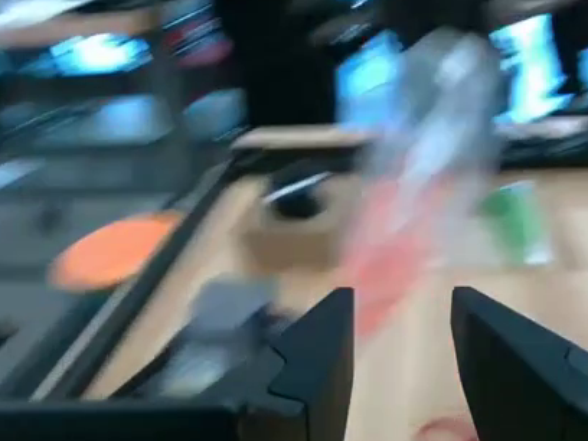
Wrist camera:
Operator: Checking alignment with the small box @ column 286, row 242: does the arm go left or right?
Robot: Left!
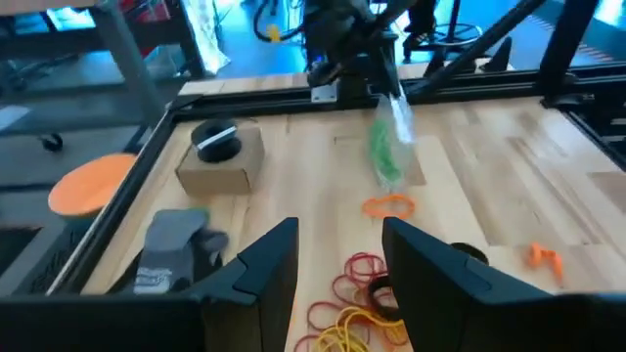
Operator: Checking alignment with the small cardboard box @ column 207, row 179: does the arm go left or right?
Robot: Left!
